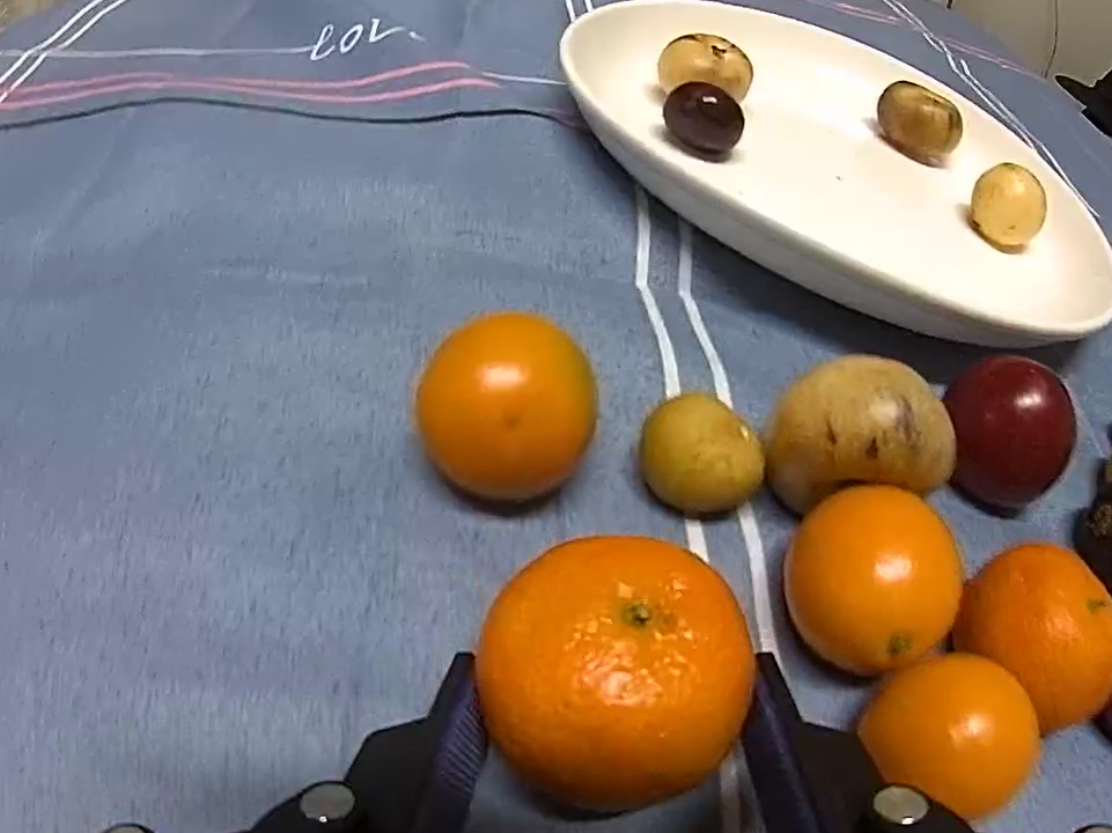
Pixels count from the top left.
Query: Determine the bigger item in real life: the small orange citrus fruit at (613,654) or the small tan fruit at (704,461).
Result: small orange citrus fruit
Query: Does the white plate at (814,194) need to be pushed right or left to be horizontally centred in the photo?
Result: left
Query: If a person carried the white plate at (814,194) to the small orange citrus fruit at (613,654), would they be moving it farther from the camera or closer to the camera?
Result: closer
Query: The small tan fruit at (704,461) is staying where it is; to get the white plate at (814,194) there, must it go farther from the camera or closer to it?
Result: closer
Query: What horizontal direction, left or right, takes the small orange citrus fruit at (613,654) to the white plate at (814,194) in this picture?
Result: right
Query: Compared with the small orange citrus fruit at (613,654), is the white plate at (814,194) down or up in the picture?
Result: up
